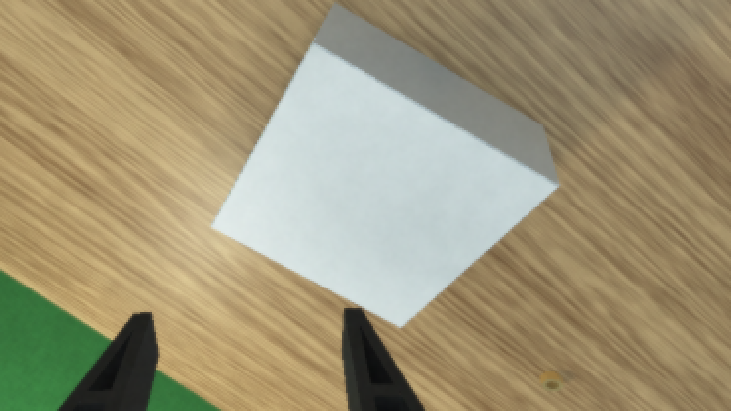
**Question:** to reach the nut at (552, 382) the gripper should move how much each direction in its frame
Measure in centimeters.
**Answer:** Right: 19.8 cm / down: 20.0 cm / forward: 14.4 cm.

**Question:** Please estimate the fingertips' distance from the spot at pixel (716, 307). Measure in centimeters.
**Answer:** 30.5 cm.

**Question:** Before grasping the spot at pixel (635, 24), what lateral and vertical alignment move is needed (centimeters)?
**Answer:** Right: 16.6 cm / up: 5.5 cm.

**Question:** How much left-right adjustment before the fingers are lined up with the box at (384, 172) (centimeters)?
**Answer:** Right: 5.7 cm.

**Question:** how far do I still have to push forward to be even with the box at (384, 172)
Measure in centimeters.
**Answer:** 10.4 cm.

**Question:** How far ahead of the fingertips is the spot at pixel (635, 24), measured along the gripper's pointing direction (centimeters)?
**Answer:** 12.3 cm.

